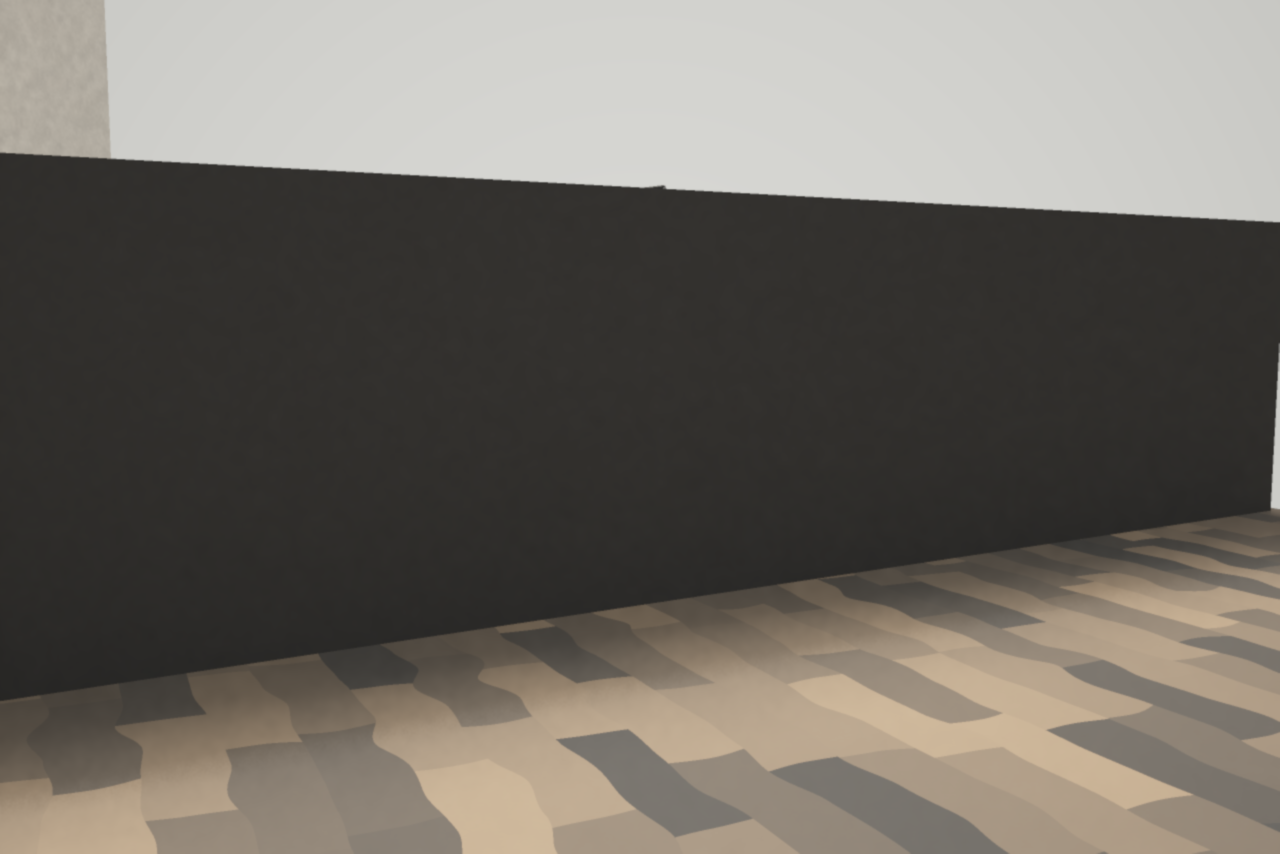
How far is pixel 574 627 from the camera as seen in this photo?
0.342m

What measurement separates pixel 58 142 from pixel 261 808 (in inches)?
229.15

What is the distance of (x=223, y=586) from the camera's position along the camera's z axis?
11.93 inches

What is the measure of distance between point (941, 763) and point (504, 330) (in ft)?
0.527

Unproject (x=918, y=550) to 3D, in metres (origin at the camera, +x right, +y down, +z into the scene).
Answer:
(0.094, 0.042, 0.424)

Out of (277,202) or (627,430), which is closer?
(277,202)

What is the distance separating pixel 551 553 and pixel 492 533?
0.019m

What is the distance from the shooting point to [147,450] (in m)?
0.291

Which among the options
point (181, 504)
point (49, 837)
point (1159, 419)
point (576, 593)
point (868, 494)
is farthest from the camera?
point (1159, 419)

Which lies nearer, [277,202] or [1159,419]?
[277,202]

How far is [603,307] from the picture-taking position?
1.153 ft

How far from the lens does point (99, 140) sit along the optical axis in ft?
18.405

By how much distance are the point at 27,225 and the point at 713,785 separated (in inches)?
7.40

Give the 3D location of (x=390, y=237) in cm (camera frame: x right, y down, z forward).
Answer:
(-6.3, -4.8, 31.7)

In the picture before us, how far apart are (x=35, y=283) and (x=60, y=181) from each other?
2.3cm

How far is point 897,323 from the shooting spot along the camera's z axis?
0.410 m

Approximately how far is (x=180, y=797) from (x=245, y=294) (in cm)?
12.3

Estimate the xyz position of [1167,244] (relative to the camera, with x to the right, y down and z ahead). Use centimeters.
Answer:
(20.1, -6.9, 47.9)

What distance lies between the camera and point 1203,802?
0.736 feet

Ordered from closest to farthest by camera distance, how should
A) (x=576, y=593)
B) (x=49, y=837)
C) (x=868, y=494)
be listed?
(x=49, y=837), (x=576, y=593), (x=868, y=494)

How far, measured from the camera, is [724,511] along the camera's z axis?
0.380 metres

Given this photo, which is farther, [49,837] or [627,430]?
[627,430]

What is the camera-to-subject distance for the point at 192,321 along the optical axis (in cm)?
29.4
